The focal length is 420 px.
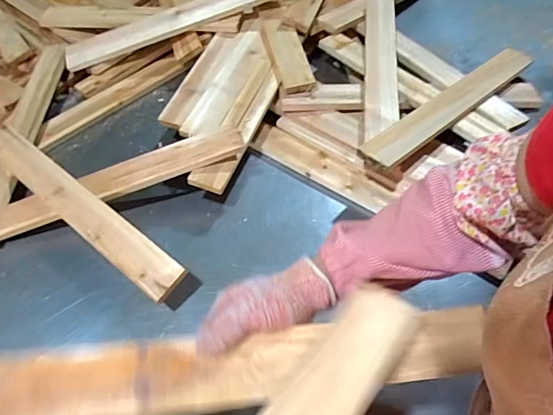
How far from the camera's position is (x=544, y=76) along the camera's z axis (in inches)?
32.96

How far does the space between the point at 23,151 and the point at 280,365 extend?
1.940ft

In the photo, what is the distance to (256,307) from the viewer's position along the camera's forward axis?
0.368 meters

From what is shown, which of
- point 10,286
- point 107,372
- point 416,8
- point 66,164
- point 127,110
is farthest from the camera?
point 416,8

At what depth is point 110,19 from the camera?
93.6 cm

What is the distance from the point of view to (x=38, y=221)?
661 mm

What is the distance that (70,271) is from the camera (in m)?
0.643

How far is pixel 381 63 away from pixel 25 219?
0.681m

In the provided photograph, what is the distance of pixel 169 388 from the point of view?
0.357 meters

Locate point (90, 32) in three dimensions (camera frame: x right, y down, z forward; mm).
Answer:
(-420, -394, 946)

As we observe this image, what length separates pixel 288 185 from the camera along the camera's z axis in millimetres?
733

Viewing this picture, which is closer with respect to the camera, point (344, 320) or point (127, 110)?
point (344, 320)

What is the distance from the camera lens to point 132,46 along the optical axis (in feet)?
2.891

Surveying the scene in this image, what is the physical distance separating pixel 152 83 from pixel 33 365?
0.678 m

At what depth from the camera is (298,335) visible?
0.384m

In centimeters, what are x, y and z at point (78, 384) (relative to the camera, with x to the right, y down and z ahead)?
(-16.7, 14.9, 34.6)

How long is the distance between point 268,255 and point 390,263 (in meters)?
0.310

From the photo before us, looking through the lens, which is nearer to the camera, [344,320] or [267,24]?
[344,320]

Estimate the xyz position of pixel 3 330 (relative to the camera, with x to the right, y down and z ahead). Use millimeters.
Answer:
(-396, 178, 597)

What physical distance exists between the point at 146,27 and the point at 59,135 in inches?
11.22

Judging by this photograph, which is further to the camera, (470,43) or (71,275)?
(470,43)

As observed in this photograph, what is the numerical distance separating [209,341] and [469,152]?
289 mm

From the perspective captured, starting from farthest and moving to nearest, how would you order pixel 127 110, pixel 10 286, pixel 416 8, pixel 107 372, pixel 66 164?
pixel 416 8, pixel 127 110, pixel 66 164, pixel 10 286, pixel 107 372
